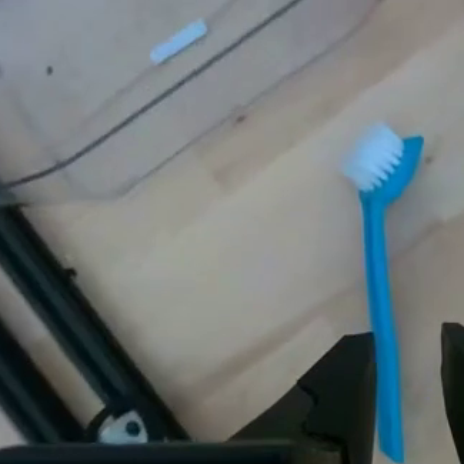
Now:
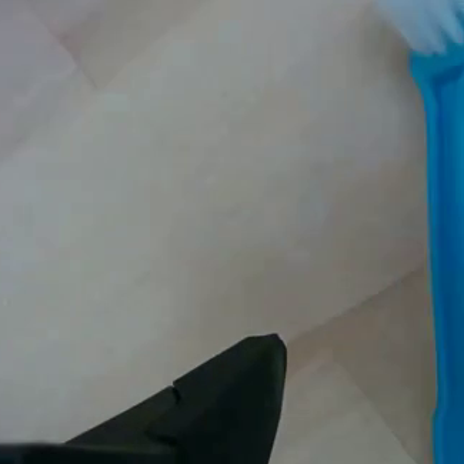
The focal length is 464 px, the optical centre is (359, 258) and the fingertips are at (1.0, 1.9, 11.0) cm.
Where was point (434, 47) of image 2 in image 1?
[369, 188]
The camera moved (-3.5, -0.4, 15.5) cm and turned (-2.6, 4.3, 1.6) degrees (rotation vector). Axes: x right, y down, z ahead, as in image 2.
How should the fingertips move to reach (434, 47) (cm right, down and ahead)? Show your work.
Same point in image 1: (369, 188)
Lens distortion: small
Corrected for the turn = (369, 188) rotated by (2.6, -4.3, -1.6) degrees = (332, 166)
Shift in y = 166 - 47 = 119 px
Pixels from centre = 166 - 258 = -92 px
Depth = (focal length * move down - pixels from centre * move ahead) / shift = (464 * (-0.4) - (-92) * 15.5) / 119 = (-185.6 - (-1426)) / 119 = 1240.4 / 119 = 10.4 cm
Right of the camera = (x - centre x) * depth / focal length = (434 - 359) * 10.4 / 464 = 1.7 cm
Down from the camera = (y - centre y) * depth / focal length = (47 - 258) * 10.4 / 464 = -4.7 cm
From the fingertips = (right, down, depth) - fingertips = (1.7, -4.7, 10.4) - (1.0, 1.9, 11.0) = (0.7, -6.6, -0.6) cm
Is that point where the fingertips would close? no
